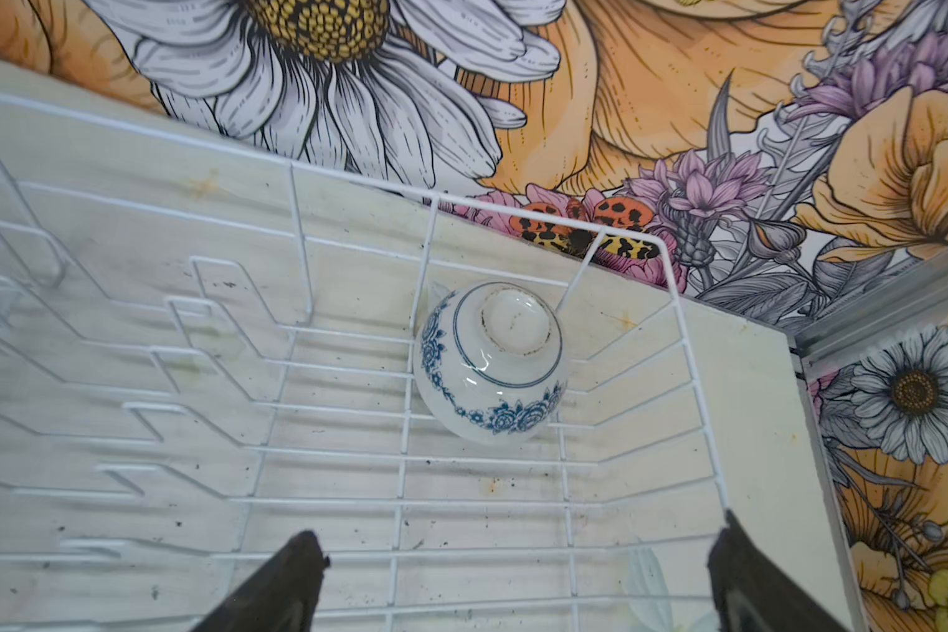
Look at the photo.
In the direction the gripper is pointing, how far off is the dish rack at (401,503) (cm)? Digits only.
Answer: 13.0
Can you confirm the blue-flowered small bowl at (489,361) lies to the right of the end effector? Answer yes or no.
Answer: no
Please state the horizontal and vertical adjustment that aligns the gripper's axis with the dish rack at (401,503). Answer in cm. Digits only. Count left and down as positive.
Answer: [+7.2, +13.6]
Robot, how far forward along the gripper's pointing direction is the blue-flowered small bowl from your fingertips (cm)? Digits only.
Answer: 15.6
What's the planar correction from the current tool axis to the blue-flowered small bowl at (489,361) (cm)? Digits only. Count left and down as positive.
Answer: [+1.3, +5.2]
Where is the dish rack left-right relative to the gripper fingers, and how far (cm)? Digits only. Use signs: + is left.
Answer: +7.2
